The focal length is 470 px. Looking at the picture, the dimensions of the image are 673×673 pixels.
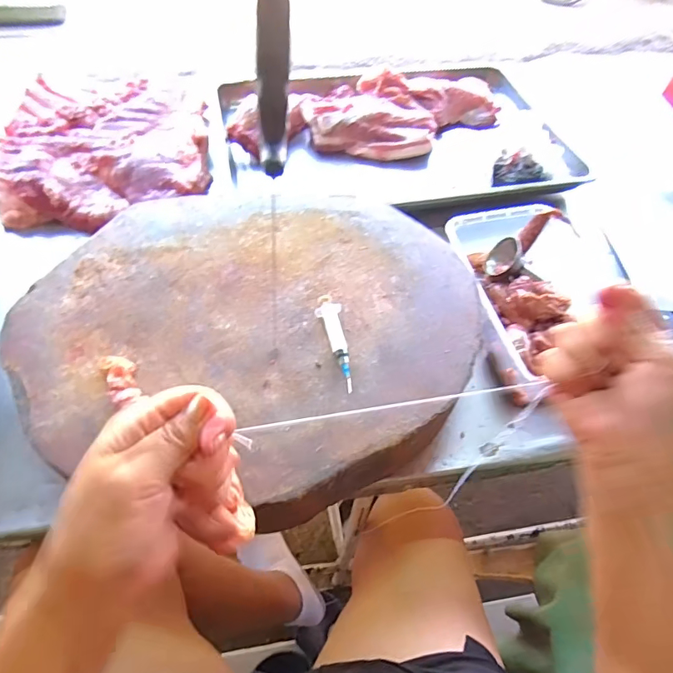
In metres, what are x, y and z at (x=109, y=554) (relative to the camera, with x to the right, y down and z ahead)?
(-0.106, 0.102, 0.218)

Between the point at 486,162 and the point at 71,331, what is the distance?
639mm

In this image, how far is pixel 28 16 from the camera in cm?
102.4

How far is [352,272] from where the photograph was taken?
20.61 inches

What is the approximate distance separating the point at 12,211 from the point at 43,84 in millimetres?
284

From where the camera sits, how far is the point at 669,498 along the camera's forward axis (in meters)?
0.267

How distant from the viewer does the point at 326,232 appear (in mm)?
557

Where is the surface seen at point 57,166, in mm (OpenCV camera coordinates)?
(-400, -244, 669)

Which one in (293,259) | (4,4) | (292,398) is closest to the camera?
(292,398)

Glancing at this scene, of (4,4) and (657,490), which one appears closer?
(657,490)

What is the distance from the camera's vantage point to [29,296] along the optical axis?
0.468 metres

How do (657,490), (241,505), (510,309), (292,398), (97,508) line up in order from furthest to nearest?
(510,309) > (292,398) > (241,505) > (657,490) > (97,508)

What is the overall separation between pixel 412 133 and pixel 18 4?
929 mm

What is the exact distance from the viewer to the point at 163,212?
55.6 cm

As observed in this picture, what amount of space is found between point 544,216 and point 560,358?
38.0 centimetres

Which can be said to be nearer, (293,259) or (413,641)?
(413,641)

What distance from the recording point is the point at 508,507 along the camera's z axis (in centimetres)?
114.8

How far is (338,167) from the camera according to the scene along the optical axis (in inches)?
31.86

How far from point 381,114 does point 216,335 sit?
1.756 feet

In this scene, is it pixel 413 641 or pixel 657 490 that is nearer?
pixel 657 490

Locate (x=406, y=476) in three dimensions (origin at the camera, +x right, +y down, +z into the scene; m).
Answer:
(0.073, 0.146, 0.489)

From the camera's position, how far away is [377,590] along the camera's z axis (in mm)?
490

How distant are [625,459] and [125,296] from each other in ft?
1.489
